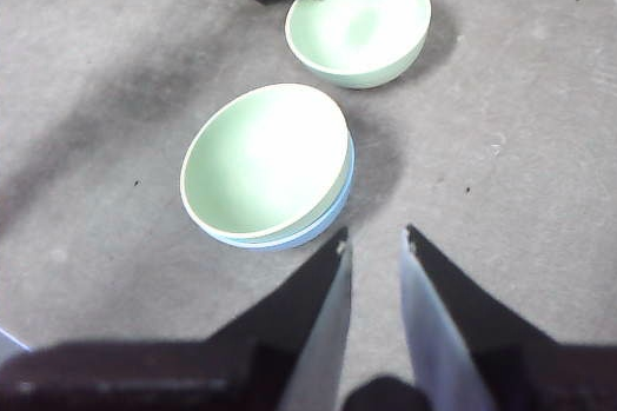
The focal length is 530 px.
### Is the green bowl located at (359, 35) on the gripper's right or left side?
Left, no doubt.

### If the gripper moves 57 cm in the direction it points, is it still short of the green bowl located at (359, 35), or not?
No

